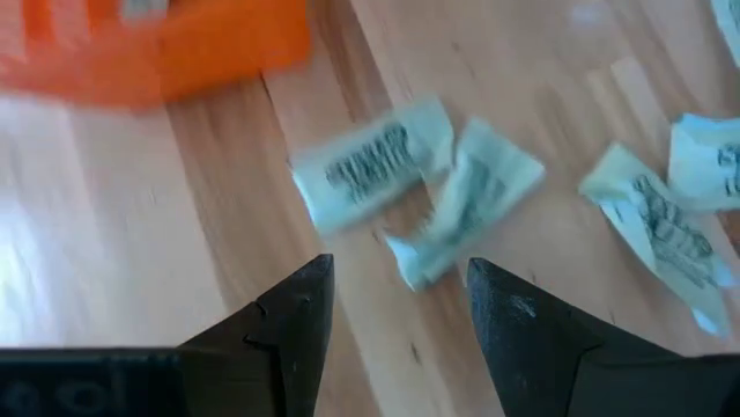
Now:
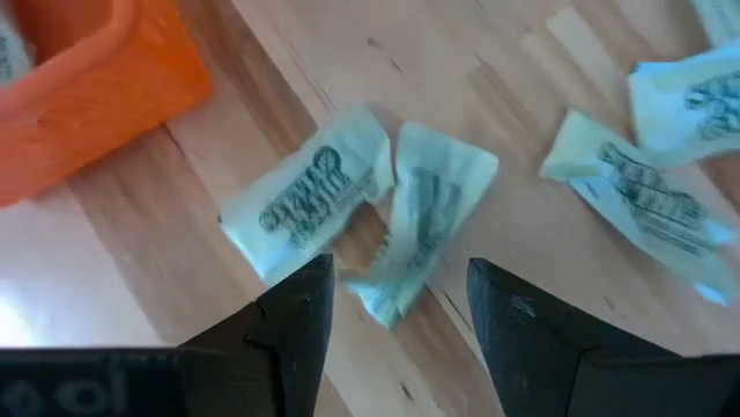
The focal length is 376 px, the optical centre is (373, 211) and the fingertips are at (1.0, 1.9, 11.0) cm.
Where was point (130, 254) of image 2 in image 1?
[203, 177]
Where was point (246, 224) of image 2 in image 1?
[313, 172]
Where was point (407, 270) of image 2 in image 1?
[442, 244]
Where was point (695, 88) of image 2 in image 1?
[730, 147]
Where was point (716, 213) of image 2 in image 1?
[724, 257]
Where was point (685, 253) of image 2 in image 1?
[690, 283]
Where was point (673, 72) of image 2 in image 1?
[711, 131]
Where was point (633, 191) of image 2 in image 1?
[655, 222]
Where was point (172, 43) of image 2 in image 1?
[288, 8]
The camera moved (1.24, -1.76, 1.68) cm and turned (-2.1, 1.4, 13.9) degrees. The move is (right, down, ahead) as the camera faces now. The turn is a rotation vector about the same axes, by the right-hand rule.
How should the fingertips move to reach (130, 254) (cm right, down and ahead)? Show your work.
In image 1: (203, 177)
Lens distortion: small
Without the rotation = (203, 177) rotated by (2.1, -1.4, -13.9) degrees = (187, 206)
Parallax in x = 187 - 130 = 57 px
Pixels from centre = 187 - 373 = -186 px
Depth = (focal length × move right - pixels from centre × move ahead) / parallax = (376 × 1.24 - (-186) × 1.68) / 57 = (466.24 - (-312.48)) / 57 = 778.72 / 57 = 13.7 cm
Right of the camera = (x - centre x) × depth / focal length = (130 - 373) × 13.7 / 376 = -8.9 cm
Down from the camera = (y - centre y) × depth / focal length = (254 - 211) × 13.7 / 376 = 1.6 cm
From the fingertips = (right, down, depth) - fingertips = (-8.9, 1.6, 13.7) - (1.0, 1.9, 11.0) = (-9.9, -0.3, 2.7) cm
Is that point where the fingertips would close? no
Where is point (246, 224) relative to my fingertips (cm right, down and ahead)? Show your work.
In image 1: (313, 172)
Lens distortion: small
Without the rotation = (313, 172) rotated by (2.1, -1.4, -13.9) degrees = (294, 175)
Parallax in y = 175 - 224 = -49 px
Pixels from centre = 175 - 211 = -36 px
Depth = (focal length × move down - pixels from centre × move ahead) / parallax = (376 × (-1.76) - (-36) × 1.68) / (-49) = (-661.76 - (-60.48)) / (-49) = -601.28 / (-49) = 12.3 cm
Right of the camera = (x - centre x) × depth / focal length = (246 - 373) × 12.3 / 376 = -4.2 cm
Down from the camera = (y - centre y) × depth / focal length = (224 - 211) × 12.3 / 376 = 0.4 cm
From the fingertips = (right, down, depth) - fingertips = (-4.2, 0.4, 12.3) - (1.0, 1.9, 11.0) = (-5.2, -1.5, 1.3) cm
Is that point where the fingertips would close? no
